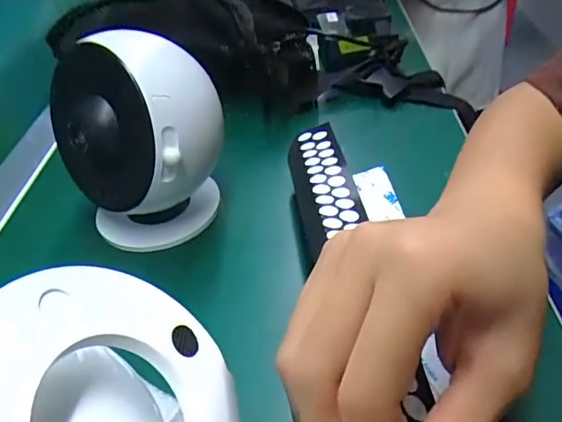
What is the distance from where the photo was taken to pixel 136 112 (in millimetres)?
258

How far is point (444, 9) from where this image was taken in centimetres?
77.3

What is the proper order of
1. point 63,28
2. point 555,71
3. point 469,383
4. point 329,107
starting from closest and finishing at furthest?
point 469,383, point 555,71, point 329,107, point 63,28

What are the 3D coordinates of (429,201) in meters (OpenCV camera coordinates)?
(0.146, -0.009, 0.478)

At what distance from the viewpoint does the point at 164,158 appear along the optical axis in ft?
0.85

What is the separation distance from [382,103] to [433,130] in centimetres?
5.3

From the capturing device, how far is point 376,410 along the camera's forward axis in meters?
0.12

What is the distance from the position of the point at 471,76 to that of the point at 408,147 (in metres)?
0.52

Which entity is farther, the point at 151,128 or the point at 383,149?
the point at 383,149

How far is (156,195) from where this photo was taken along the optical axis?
28.0 cm

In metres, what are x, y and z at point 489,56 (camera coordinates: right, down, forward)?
(0.379, -0.280, 0.879)

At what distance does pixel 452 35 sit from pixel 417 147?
42.0cm

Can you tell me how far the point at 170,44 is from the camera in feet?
0.95

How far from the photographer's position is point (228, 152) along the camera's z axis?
37.4cm

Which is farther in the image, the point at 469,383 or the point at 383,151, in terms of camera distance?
the point at 383,151

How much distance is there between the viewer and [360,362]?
4.92 inches

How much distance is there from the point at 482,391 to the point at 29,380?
0.377 feet

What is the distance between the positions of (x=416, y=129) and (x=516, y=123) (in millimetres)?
158

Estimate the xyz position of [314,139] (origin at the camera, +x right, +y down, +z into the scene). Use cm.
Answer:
(2.2, -4.7, 32.1)

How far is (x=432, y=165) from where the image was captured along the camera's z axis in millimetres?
455

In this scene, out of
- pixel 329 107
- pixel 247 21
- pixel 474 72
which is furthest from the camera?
pixel 474 72

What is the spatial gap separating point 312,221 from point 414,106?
0.20m

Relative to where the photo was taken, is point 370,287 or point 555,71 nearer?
point 370,287
